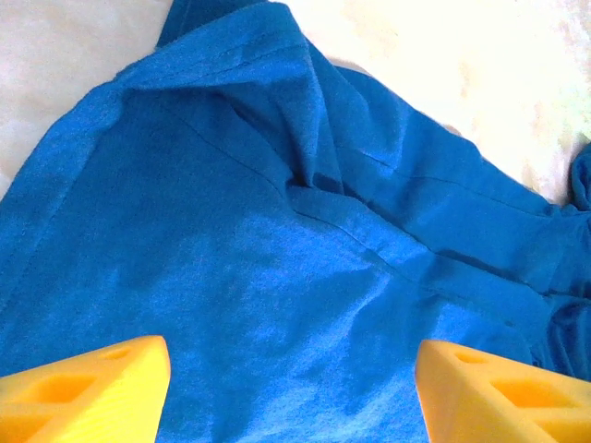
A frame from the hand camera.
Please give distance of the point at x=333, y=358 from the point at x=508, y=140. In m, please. roughly 0.249 m
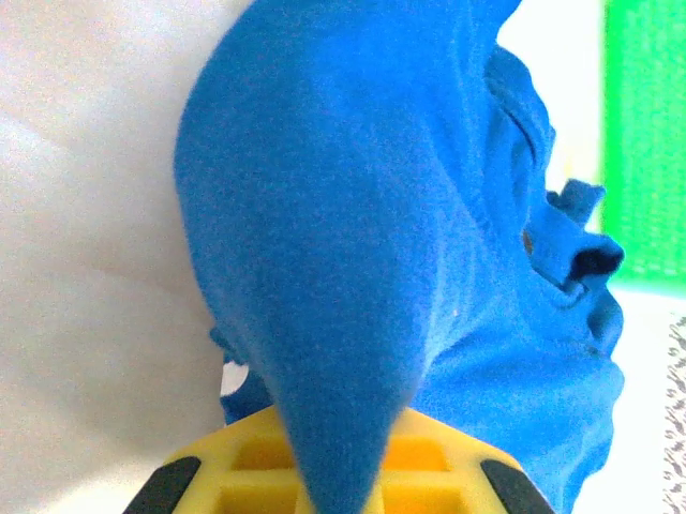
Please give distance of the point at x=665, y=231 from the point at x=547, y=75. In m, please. roughly 0.208 m
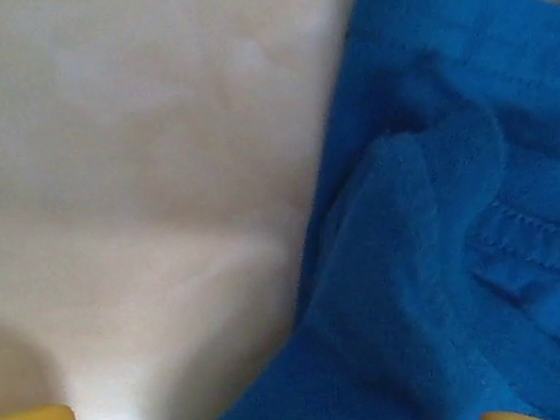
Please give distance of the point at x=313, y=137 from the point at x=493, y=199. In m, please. roughly 0.043 m
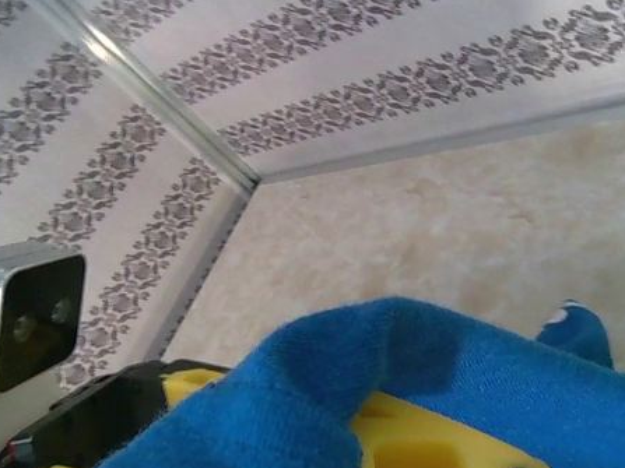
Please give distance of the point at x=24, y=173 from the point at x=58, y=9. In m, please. roughly 0.246 m
